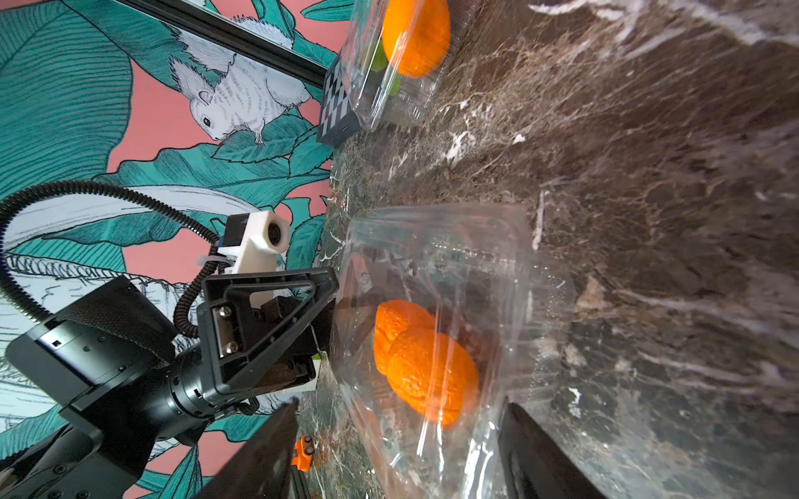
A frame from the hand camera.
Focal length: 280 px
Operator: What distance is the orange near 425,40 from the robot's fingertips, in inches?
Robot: 10.2 in
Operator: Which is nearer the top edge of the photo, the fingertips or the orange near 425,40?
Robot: the orange near 425,40
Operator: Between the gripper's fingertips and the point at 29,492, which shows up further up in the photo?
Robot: the gripper's fingertips
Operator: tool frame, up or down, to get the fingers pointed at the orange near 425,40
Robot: up
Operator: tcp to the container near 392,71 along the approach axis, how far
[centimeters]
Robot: 21.0 cm
